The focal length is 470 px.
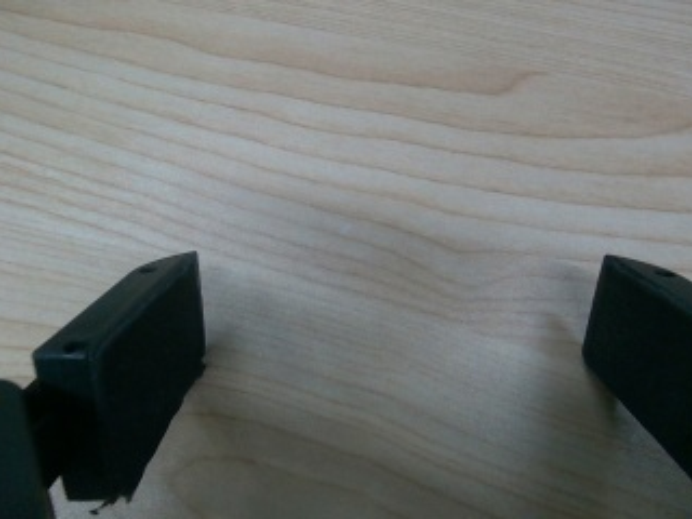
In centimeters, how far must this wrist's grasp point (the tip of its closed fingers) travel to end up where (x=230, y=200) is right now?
4.5

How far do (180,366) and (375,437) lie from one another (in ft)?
0.133

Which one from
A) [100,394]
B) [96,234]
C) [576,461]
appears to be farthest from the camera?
[96,234]

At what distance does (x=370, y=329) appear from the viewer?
0.104 m

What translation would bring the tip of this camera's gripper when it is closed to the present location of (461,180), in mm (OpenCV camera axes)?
(21, -27, 9)

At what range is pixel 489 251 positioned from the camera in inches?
4.40

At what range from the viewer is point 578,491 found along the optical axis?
0.089m

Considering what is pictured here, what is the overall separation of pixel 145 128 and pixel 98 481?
0.323 ft

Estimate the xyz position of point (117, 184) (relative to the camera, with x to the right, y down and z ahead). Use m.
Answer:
(-0.060, -0.020, 0.123)

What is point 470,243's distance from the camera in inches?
4.45

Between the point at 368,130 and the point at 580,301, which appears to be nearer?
the point at 580,301

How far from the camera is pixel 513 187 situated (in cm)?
12.0

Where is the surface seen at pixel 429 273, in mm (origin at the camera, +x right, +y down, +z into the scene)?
(19, 3, 110)

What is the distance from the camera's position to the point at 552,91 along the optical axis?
0.445 ft

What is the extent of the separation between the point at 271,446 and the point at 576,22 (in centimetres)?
15.4

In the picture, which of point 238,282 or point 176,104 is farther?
point 176,104

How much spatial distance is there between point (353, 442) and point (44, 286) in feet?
0.263

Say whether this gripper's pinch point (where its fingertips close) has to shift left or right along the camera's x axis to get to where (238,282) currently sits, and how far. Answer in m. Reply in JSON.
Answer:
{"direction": "left", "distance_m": 0.034}

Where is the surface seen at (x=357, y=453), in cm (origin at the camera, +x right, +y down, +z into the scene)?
(0.2, 3.8, 9.3)

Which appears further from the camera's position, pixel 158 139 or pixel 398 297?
pixel 158 139

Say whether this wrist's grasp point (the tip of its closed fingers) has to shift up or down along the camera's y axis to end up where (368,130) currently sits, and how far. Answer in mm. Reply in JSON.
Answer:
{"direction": "up", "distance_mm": 42}

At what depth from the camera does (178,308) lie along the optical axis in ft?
0.262

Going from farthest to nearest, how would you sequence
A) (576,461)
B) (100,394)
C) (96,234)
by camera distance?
(96,234), (576,461), (100,394)

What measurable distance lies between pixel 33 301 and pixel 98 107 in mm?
60

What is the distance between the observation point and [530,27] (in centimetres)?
14.9

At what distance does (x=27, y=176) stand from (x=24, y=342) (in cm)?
4.8

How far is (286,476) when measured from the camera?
0.298 feet
